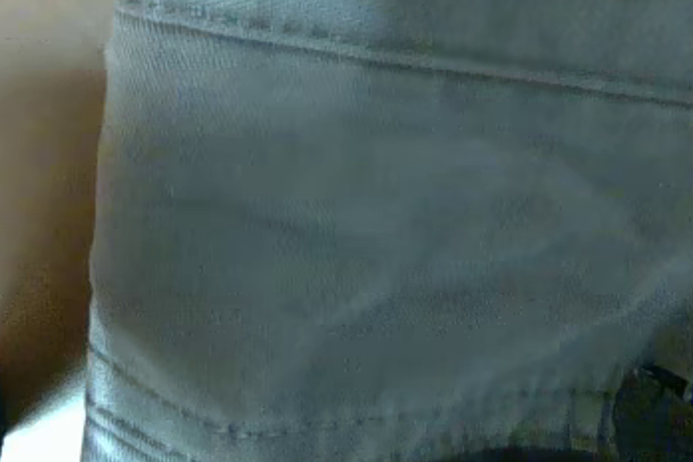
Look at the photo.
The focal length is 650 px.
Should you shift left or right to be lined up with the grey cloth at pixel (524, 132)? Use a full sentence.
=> To line up with the grey cloth at pixel (524, 132), the gripper must shift right.
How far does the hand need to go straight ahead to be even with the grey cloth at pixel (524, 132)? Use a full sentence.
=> Moving straight along its axis, the tool tip reaches the level of the grey cloth at pixel (524, 132) after 9mm.
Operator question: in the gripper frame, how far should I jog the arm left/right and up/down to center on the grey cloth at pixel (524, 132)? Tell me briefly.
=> Shift 30mm to the right and 39mm up.
